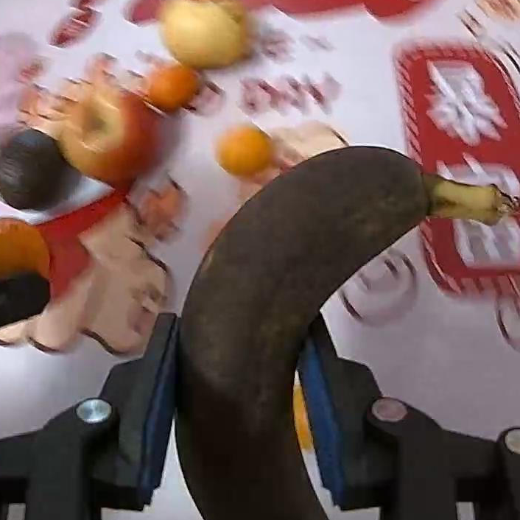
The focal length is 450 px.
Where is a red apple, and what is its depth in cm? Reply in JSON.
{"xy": [108, 141], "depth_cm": 27.6}
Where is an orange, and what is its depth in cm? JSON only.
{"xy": [1, 247], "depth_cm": 15.6}
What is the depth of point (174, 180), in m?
0.30
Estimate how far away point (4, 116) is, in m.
0.39
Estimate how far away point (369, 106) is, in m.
0.30
